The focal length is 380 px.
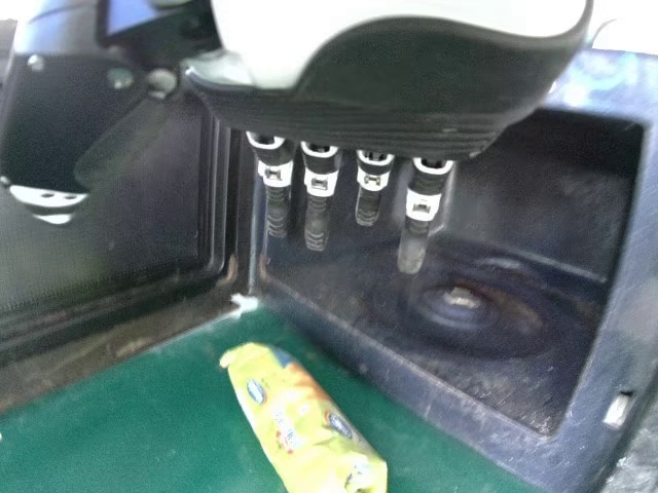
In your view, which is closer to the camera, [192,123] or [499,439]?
[499,439]

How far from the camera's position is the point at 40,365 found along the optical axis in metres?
0.21

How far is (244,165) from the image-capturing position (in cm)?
34.2

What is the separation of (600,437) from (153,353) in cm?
33.2

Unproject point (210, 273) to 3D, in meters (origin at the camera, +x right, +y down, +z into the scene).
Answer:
(-0.127, 0.048, 0.343)

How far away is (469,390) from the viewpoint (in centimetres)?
23.5

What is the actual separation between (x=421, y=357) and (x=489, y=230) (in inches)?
12.46

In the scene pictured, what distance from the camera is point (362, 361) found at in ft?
0.98

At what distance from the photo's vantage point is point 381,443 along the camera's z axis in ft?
0.78

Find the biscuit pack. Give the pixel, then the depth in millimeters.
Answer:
(303, 421), 192 millimeters

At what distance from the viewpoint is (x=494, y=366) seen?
26.9 cm

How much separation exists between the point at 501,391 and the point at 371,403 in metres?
0.10

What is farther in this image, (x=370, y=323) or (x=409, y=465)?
(x=370, y=323)

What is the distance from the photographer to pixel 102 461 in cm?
17.4

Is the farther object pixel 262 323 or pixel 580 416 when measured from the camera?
pixel 262 323

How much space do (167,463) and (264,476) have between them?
0.06 m

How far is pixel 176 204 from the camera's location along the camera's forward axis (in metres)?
0.31

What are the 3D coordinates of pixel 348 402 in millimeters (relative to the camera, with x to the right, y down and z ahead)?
(3, 141, 276)
